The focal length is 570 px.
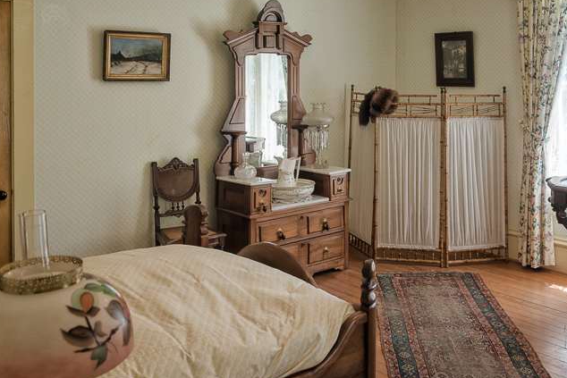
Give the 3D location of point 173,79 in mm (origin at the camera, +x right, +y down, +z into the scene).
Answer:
(-904, -904, 4723)

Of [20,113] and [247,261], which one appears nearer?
[247,261]

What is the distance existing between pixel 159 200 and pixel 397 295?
208cm

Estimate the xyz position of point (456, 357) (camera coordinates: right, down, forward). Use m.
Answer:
(1.07, 1.03, 3.58)

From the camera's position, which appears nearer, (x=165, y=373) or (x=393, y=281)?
(x=165, y=373)

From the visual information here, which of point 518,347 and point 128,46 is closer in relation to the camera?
point 518,347

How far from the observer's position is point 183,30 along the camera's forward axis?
15.5 ft

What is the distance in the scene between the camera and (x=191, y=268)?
111 inches

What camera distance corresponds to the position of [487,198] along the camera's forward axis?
215 inches

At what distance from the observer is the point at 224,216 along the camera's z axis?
4956mm

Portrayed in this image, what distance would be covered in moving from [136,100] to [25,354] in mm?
3856

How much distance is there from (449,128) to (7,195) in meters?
3.74

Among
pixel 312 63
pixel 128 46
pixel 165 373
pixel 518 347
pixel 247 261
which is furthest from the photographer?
pixel 312 63

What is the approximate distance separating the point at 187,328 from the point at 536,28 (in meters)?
4.29

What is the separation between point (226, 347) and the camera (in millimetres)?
2155

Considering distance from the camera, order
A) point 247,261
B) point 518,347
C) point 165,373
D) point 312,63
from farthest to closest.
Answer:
point 312,63
point 518,347
point 247,261
point 165,373

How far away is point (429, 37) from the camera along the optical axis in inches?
230

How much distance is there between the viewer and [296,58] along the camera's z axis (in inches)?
206

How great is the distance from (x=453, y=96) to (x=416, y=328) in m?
2.54

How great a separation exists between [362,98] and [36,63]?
10.2 ft

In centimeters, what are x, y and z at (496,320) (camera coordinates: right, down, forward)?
(152, 93, 412)

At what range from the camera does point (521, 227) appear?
5.34m

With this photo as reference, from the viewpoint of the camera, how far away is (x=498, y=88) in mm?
5450
